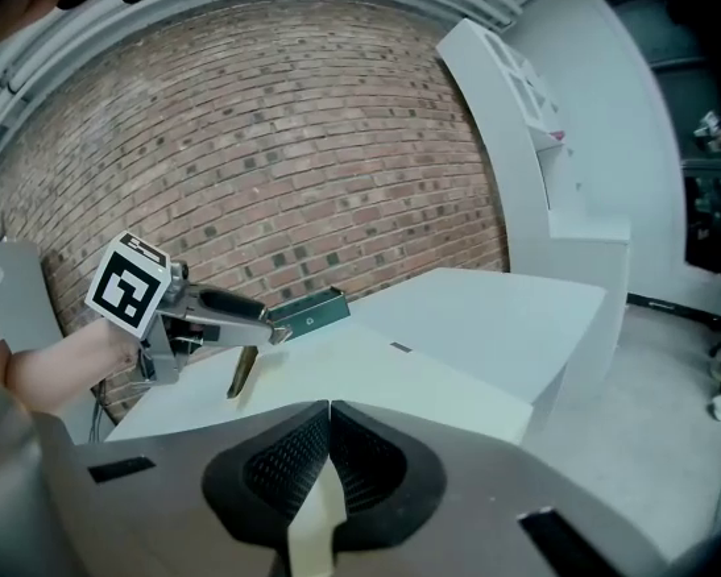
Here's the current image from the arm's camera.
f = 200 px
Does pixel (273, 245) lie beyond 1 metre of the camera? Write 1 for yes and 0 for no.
0
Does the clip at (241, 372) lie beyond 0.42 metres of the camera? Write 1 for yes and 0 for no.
0
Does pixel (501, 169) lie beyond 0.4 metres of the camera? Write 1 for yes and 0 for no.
1
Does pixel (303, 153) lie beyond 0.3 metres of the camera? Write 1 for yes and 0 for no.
1
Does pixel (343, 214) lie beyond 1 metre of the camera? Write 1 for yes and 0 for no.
0
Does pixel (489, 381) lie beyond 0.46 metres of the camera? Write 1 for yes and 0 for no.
0
